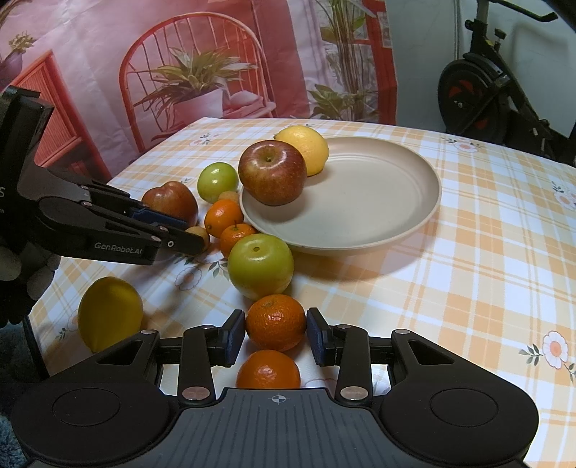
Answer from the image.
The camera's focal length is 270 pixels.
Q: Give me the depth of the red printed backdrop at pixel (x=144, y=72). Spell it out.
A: five hundred nineteen millimetres
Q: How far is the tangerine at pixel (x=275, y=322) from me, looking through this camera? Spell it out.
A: one hundred thirty-four millimetres
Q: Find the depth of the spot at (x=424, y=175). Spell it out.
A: two hundred thirty-two millimetres
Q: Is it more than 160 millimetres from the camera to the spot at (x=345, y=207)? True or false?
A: true
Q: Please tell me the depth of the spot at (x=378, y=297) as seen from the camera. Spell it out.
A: one hundred seventy-eight millimetres
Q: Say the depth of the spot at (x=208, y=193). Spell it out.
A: two hundred eighty-three millimetres
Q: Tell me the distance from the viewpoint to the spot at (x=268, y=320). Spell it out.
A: one hundred thirty-five millimetres
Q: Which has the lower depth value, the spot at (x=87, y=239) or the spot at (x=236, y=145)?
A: the spot at (x=87, y=239)
